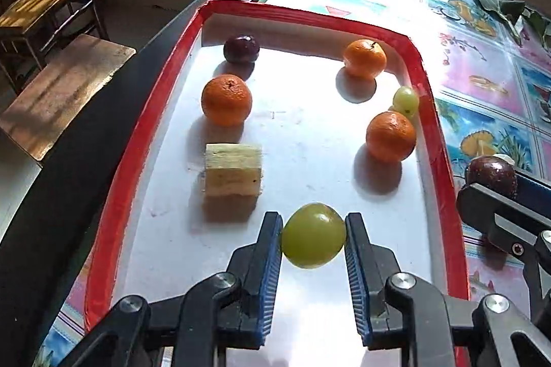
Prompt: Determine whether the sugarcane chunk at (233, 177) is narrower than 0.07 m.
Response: yes

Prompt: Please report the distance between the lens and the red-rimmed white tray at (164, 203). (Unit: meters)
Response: around 0.180 m

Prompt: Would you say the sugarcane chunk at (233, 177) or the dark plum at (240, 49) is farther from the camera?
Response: the dark plum

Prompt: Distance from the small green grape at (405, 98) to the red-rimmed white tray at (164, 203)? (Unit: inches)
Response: around 7.8 in

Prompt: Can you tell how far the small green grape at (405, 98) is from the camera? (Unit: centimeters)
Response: around 24.8 cm

